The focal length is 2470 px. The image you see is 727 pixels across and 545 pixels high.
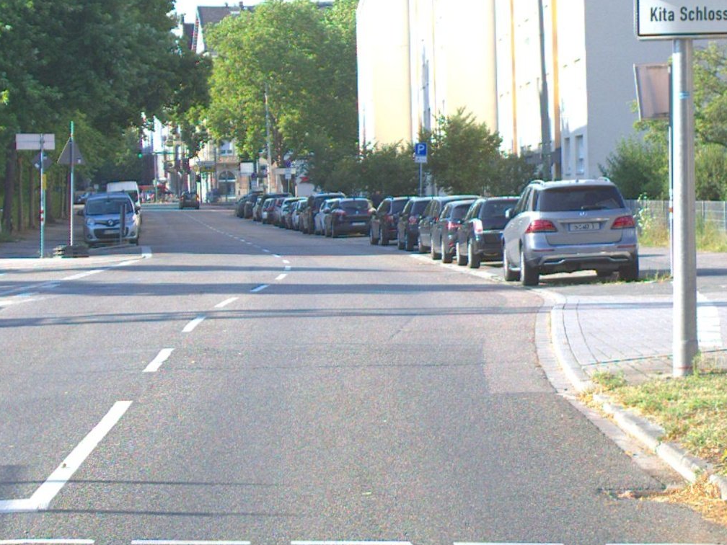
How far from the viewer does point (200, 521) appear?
11707mm

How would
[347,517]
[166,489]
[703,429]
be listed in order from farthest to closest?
[703,429]
[166,489]
[347,517]

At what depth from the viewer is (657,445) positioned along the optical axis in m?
15.2

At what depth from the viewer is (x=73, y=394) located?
18.9 meters

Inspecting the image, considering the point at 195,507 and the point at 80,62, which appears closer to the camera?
the point at 195,507

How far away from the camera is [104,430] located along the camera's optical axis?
16.3 m

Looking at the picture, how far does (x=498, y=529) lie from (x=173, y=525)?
1.53 metres

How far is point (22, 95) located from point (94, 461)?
53.1m

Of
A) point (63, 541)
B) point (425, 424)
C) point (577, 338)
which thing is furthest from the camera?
point (577, 338)

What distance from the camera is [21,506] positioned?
12281mm

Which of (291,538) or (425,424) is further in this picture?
(425,424)

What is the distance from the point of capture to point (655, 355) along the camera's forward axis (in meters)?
21.0

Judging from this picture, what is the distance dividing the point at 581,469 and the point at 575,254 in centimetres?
2693

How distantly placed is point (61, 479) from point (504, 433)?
3.52m

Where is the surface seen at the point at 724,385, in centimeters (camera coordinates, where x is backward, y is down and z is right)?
(-1758, 80, 256)

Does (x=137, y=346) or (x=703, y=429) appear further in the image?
(x=137, y=346)

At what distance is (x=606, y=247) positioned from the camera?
133ft

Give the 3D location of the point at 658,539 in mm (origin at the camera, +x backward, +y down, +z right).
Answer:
(-11253, 1204, 1337)

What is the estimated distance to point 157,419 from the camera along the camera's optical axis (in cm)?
1678

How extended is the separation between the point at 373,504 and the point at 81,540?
1939 millimetres

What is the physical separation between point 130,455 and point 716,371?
19.0ft

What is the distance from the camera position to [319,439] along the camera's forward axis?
51.3ft

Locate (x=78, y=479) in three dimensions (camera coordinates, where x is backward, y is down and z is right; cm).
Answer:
(-1330, 111, -153)
